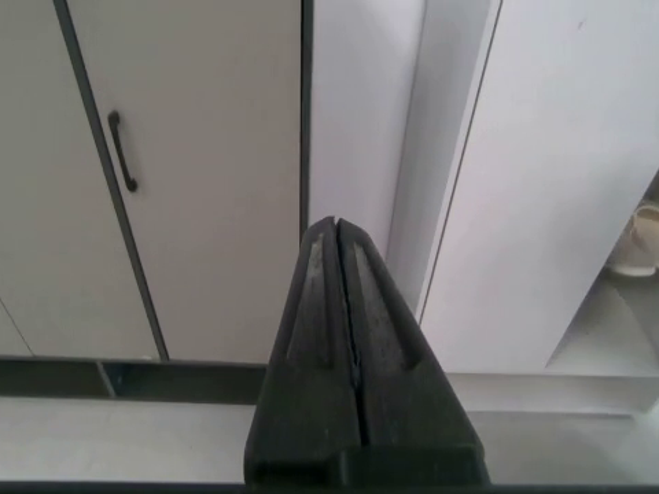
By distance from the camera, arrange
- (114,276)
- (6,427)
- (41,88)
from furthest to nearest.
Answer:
(6,427)
(114,276)
(41,88)

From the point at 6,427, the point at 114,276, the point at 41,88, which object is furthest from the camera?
the point at 6,427

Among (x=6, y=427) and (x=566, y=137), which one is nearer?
(x=566, y=137)

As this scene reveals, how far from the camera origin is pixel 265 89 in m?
0.547

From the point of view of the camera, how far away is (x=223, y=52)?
51.8cm

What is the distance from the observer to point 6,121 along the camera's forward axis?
1.840 feet

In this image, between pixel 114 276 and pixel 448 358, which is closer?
pixel 114 276

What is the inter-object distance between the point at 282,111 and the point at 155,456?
747 mm

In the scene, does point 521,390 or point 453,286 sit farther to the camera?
point 521,390

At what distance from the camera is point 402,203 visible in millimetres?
917

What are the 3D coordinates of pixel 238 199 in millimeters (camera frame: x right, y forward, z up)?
(-133, 643, 68)

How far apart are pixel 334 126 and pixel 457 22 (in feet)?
1.164

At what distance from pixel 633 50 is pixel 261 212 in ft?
1.657

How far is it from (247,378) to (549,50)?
816 millimetres

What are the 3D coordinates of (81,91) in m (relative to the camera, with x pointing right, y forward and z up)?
(-0.310, 0.539, 0.195)

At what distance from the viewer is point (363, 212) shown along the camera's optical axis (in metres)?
1.059

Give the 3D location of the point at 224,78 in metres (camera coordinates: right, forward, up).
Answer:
(-0.128, 0.537, 0.203)

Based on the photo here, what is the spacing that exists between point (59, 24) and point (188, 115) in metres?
0.172

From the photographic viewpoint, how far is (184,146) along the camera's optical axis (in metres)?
0.588

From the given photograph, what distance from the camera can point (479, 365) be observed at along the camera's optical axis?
92.8 cm

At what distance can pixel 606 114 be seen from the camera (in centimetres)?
60.2

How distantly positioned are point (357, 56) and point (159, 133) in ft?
1.415

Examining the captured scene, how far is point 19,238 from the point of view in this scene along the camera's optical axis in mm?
674
